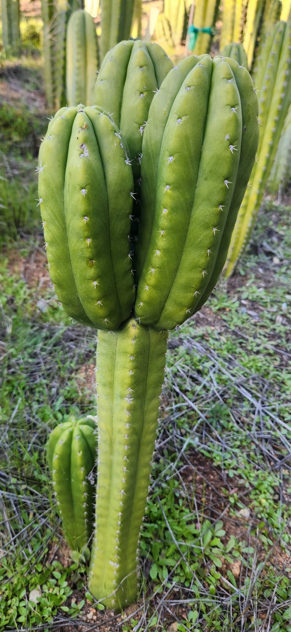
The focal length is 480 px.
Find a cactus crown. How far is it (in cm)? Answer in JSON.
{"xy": [170, 194], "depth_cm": 47.8}
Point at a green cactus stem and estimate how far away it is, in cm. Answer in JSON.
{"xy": [124, 453], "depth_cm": 61.1}
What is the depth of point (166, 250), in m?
0.50
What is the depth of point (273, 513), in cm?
85.2
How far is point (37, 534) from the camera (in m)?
0.79
